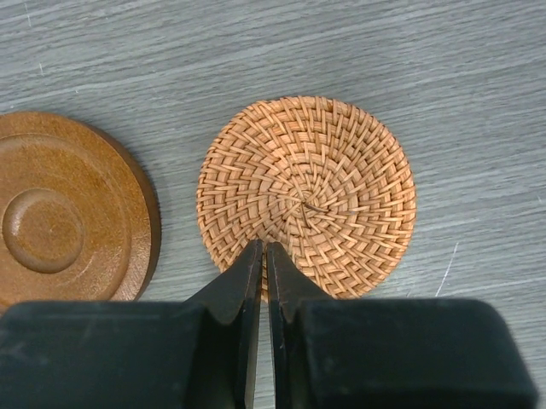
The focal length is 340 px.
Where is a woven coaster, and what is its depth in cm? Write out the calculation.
Location: (307, 194)
Endpoints: (202, 167), (414, 217)
Apparent span = √((414 − 202)² + (217 − 167)²) = 218 px
True span ≈ 9.7 cm
Distance = focal length × true span / apparent span = 340 × 9.7 / 218 = 15.1 cm
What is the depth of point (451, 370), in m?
0.030
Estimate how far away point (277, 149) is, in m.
0.149
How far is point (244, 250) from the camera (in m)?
0.128
